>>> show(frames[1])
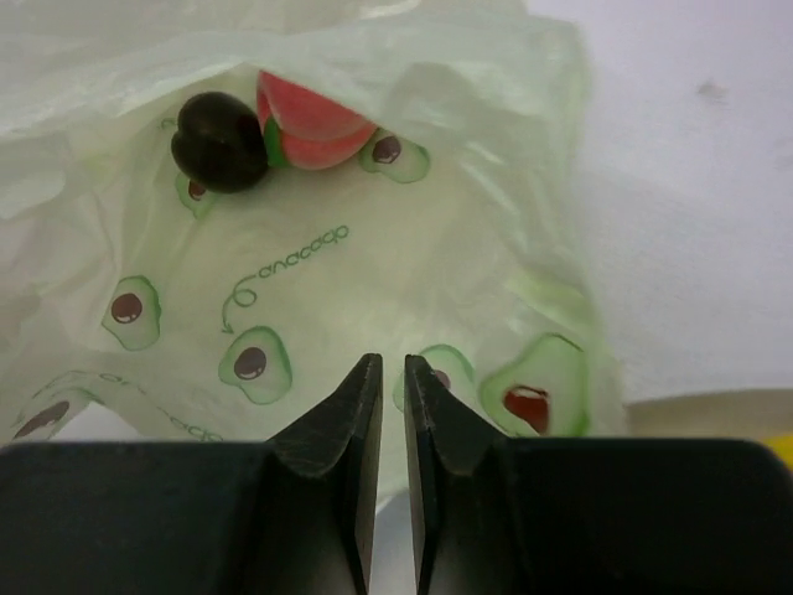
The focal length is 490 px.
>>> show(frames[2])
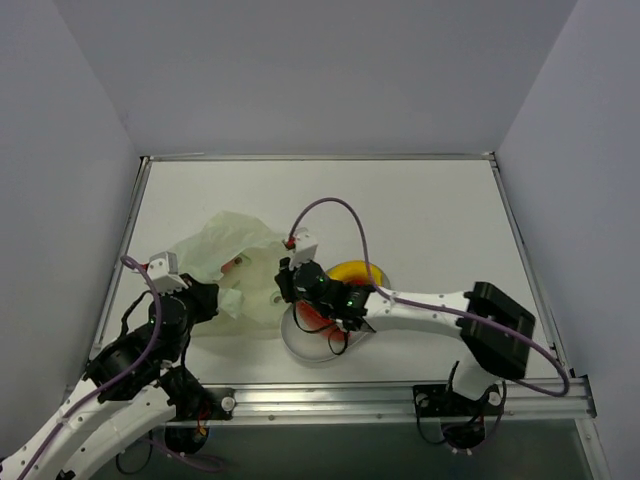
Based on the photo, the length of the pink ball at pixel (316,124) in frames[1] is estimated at 73 millimeters.
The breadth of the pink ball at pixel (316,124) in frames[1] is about 47 millimeters.
